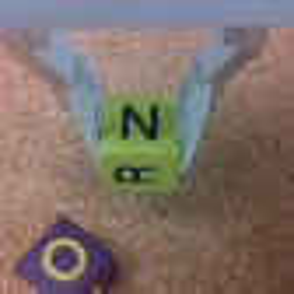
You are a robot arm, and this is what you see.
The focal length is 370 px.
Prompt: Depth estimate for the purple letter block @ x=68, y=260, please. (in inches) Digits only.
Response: 7.0

